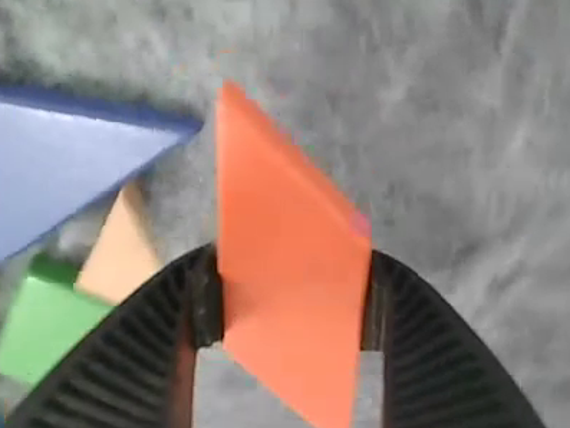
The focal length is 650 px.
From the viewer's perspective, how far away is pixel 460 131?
142 mm

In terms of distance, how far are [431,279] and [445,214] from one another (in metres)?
0.019

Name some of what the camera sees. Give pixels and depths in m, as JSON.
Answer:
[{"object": "green square", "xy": [45, 326], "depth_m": 0.171}, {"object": "blue-violet triangle", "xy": [45, 161], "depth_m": 0.146}, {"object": "tan triangle", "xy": [119, 250], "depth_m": 0.158}]

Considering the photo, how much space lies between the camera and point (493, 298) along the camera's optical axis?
166mm

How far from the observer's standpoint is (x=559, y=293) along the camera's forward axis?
0.537ft

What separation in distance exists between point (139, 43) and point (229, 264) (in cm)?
5.2

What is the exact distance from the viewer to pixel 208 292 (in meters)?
0.119

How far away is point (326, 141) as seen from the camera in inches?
5.74

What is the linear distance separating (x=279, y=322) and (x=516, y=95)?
2.75 inches

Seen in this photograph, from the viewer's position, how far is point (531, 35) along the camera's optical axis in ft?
0.427

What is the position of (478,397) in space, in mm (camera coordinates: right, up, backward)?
(27, -25, -91)

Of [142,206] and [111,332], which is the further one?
[142,206]

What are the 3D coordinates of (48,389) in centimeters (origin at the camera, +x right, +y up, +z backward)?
(-3.2, -2.4, -9.1)

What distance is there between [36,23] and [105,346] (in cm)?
7.4

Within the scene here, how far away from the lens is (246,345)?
132mm

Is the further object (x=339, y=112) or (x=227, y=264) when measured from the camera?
(x=339, y=112)

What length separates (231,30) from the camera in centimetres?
13.4

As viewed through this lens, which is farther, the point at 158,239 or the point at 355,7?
the point at 158,239
